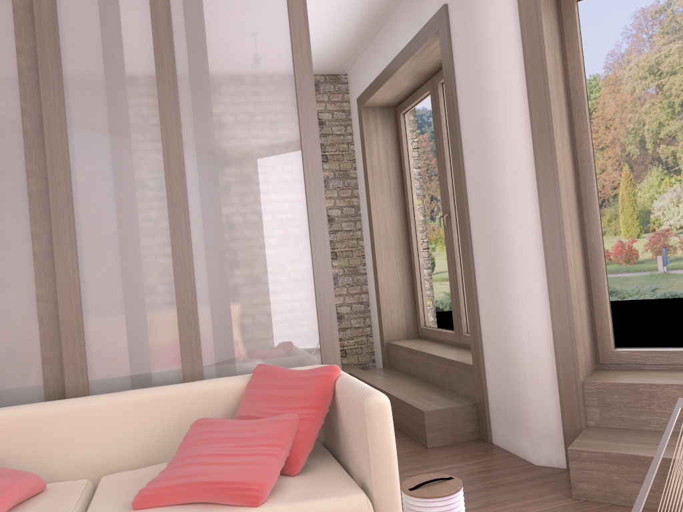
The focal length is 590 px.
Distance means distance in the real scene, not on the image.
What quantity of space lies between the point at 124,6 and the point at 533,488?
3192mm

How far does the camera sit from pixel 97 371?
2.84 meters

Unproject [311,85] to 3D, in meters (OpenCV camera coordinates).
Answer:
(-0.16, -0.90, 3.12)

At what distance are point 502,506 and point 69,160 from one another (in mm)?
2666

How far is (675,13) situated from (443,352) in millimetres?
2738

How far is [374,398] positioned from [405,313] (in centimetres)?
372

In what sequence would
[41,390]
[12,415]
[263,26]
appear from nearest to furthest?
[12,415] → [41,390] → [263,26]

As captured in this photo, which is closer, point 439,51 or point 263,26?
point 263,26

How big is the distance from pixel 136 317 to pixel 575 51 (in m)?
2.87

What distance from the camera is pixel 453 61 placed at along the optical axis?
3.88 meters

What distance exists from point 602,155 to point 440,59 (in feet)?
5.49

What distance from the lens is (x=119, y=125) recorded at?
9.59 feet

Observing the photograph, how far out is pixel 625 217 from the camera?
3.36m

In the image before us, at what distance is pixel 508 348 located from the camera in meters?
3.52

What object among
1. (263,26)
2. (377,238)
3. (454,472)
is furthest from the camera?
(377,238)

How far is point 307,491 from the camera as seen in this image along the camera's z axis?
2.08 m

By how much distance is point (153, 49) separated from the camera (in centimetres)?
298

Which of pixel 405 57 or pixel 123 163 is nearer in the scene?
pixel 123 163

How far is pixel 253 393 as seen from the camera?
2.59 meters

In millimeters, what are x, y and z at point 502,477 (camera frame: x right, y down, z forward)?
(873, 1199, 3207)

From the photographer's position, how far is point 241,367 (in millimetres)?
2968

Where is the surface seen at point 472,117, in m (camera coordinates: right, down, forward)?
(0.82, -0.87, 3.70)
